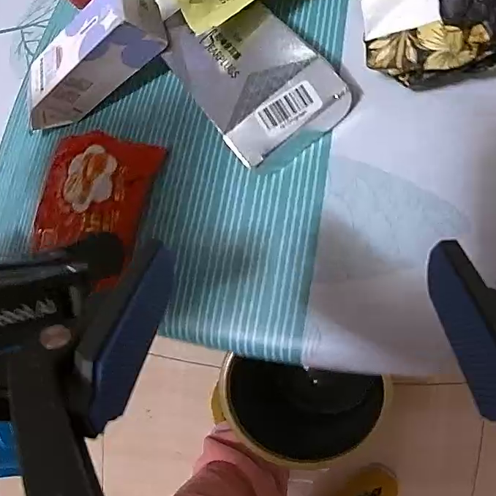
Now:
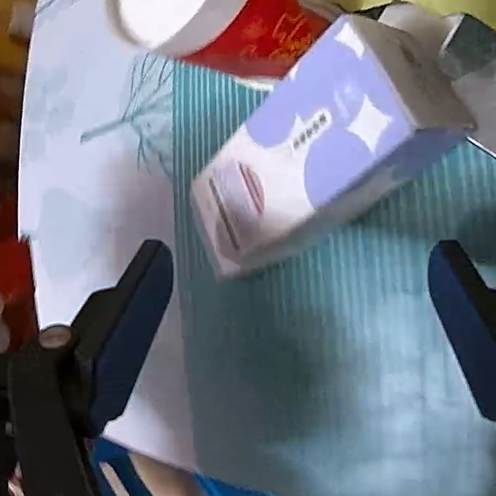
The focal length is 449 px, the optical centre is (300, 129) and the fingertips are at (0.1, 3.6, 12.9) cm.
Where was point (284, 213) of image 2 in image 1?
[65, 61]
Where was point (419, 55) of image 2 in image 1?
[150, 5]
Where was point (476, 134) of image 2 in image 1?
[168, 51]
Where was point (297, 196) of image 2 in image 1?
[73, 53]
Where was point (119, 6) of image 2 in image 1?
out of view
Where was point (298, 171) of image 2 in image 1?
[78, 42]
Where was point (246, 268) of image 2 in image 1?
[45, 110]
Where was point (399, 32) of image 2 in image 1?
out of view
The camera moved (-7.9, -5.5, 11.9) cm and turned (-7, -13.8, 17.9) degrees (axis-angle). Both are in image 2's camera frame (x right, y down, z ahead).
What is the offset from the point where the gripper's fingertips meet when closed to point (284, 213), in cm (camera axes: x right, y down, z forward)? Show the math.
Same point in image 1: (65, 61)
Lens distortion: significant, but it mostly cancels in the depth
Corrected for the turn = (65, 61) rotated by (7, 13.8, -17.9) degrees = (169, 68)
Parallax in y = 68 − 213 = -145 px
Pixels from centre = 68 − 129 = -61 px
Depth = (focal length × move down − pixels from centre × move ahead) / parallax = (449 × (-5.5) − (-61) × 11.9) / (-145) = (-2469.5 − (-725.9)) / (-145) = -1743.6 / (-145) = 12.0 cm
Right of the camera = (x − centre x) × depth / focal length = (284 − 300) × 12.0 / 449 = -0.4 cm
Down from the camera = (y − centre y) × depth / focal length = (213 − 129) × 12.0 / 449 = 2.2 cm
Offset = (right, down, depth) − fingertips = (-0.4, 2.2, 12.0) − (0.1, 3.6, 12.9) = (-0.5, -1.4, -0.9) cm
Is that point where the fingertips would close? maybe
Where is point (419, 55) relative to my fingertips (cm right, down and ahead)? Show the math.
Same point in image 1: (150, 5)
Lens distortion: too large to triangulate
Depth by eye ≈ 11.6 cm
Right of the camera ≈ 3.2 cm
Down from the camera ≈ -2.0 cm
Offset = (right, down, depth) − fingertips = (3.2, -2.0, 11.6) − (0.1, 3.6, 12.9) = (3.1, -5.6, -1.3) cm
Is that point where the fingertips would close? no
